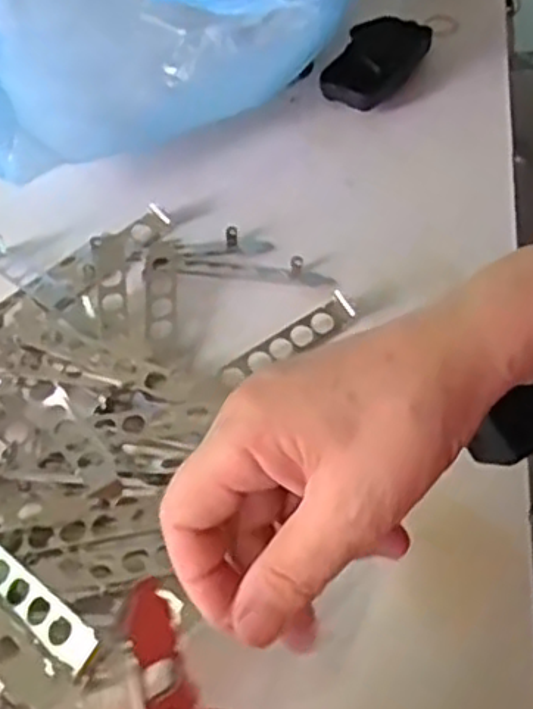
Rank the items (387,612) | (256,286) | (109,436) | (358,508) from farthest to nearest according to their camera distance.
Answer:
(256,286), (109,436), (387,612), (358,508)

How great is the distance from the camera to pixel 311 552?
30.3 cm

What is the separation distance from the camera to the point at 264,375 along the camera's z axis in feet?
1.018

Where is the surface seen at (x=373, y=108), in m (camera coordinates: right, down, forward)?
(0.079, -0.184, 0.626)

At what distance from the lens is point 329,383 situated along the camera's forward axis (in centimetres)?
29.8

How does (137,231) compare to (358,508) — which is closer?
(358,508)

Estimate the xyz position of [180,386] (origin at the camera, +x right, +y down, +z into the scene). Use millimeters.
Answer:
(-49, 17, 506)

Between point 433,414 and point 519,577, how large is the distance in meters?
0.155

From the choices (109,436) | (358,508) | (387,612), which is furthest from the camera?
(109,436)

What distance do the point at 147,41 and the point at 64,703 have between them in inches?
17.95

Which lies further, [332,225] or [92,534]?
[332,225]

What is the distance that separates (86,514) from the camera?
45.2 centimetres

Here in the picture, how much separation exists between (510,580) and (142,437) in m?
0.204

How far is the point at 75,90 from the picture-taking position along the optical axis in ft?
2.095

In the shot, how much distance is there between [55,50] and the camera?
64.5 centimetres

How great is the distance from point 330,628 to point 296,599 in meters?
0.117

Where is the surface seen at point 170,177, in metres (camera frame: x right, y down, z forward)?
(-0.068, -0.126, 0.608)

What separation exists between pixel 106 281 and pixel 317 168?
16.8 centimetres

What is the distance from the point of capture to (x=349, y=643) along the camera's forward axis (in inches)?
16.21

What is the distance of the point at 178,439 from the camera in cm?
48.1

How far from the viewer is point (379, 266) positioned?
54.7 cm

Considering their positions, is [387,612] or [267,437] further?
[387,612]

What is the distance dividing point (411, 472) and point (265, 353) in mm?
225
